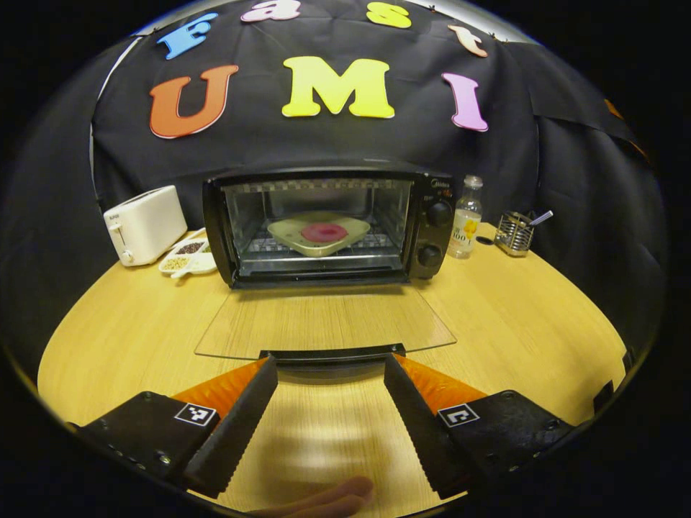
How far from the camera would you say point (317,371) is? Tell me briefly. 0.191 metres, roughly.
What is the distance between the camera and point (229,191)? Tell me briefly. Depth: 0.245 metres.
Does the camera see point (280,314) at a greater distance than point (427,378)? True or false? True.
Based on this photo, what's the distance between point (317,371) and point (190,211)? Tell me briefly. 0.612 metres or so.
depth check: point (223,114) beyond point (190,211)? True or false? False.
How far back from the lens is point (215,145)? Tell me briefly. Depth: 0.475 metres.
How far is it from point (223,114) over to point (427,378)? Tell me briefly. Roughly 0.721 metres in a straight line.
how far between point (229,191) and point (280,314)
Tell me briefly. Looks like 0.188 metres.
